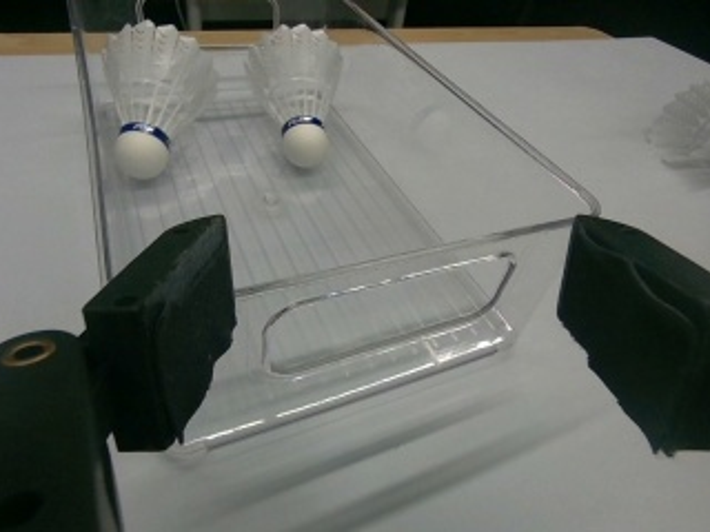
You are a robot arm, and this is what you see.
Relative to the camera, the point at (631,300) sits at a depth of 0.082 m.
Behind the point at (400,488), at a greater camera distance, sits the point at (287,349), by 0.034 m.
Of the point at (522,304) and the point at (12,105), the one nearer the lens is the point at (522,304).
Out of the point at (52,136) and the point at (453,111), the one further from the camera is the point at (52,136).
The 3D distance between the point at (287,349) and the point at (12,105) comes to 0.254 m.
